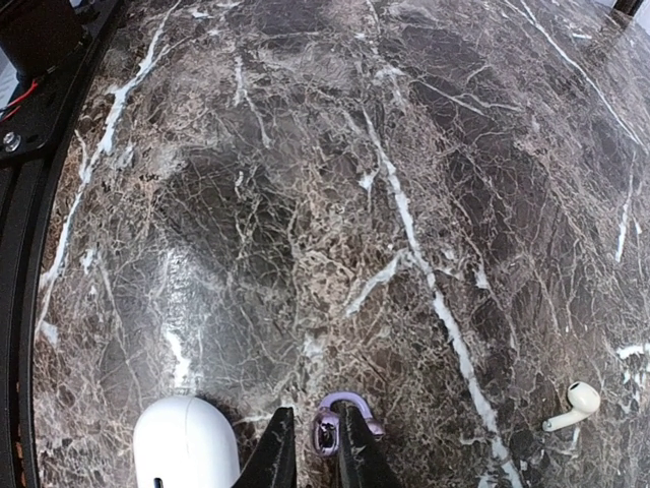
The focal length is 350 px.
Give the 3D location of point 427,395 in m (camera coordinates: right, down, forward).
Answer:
(0.045, 0.061, 0.127)

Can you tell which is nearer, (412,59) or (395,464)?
(395,464)

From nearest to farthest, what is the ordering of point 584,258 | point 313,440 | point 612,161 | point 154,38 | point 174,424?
point 313,440 → point 174,424 → point 584,258 → point 612,161 → point 154,38

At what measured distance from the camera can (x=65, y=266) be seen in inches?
5.67

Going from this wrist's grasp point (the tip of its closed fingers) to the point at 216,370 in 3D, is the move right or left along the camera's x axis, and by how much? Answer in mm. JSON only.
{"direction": "left", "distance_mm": 40}

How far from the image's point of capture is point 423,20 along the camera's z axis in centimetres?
22.4

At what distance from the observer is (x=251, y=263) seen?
0.483ft

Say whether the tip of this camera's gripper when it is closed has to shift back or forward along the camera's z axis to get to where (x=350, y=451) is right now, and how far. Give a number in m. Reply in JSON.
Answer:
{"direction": "back", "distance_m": 0.025}

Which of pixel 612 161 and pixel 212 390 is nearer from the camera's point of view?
pixel 212 390

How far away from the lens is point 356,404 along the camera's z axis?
0.124 m

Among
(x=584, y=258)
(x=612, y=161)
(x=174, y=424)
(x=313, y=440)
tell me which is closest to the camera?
(x=313, y=440)

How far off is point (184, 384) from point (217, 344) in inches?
0.88

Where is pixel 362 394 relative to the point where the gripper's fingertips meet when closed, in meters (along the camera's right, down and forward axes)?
(0.018, 0.007, 0.034)

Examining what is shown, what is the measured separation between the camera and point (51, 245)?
0.148m

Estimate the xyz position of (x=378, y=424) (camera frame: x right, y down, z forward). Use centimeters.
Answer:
(2.4, 6.9, 12.1)

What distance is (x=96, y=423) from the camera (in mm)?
117

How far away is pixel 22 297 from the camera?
0.448 ft

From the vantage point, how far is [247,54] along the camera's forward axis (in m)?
0.201

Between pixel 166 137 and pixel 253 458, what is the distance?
165mm

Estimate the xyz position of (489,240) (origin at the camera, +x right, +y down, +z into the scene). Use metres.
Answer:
(0.084, -0.002, 0.154)

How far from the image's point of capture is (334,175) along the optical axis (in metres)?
0.165

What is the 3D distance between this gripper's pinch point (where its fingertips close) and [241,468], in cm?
4.9

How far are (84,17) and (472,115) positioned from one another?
315 millimetres

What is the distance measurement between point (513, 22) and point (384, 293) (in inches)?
11.26

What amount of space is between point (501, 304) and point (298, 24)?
221mm

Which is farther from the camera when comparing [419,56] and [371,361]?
[419,56]

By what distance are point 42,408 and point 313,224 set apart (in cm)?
15.9
